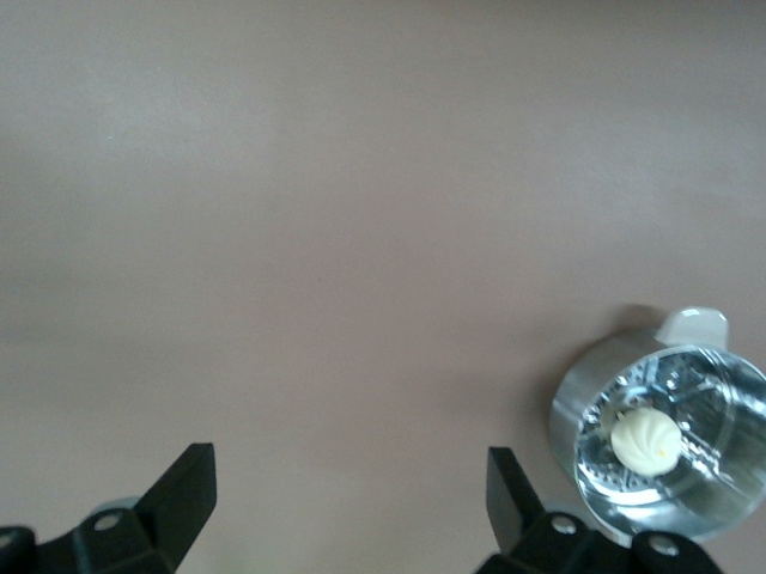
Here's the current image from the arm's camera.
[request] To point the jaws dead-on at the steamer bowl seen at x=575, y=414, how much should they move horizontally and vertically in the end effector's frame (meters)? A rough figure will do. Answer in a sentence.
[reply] You'd move 0.22 m right and 0.12 m down.
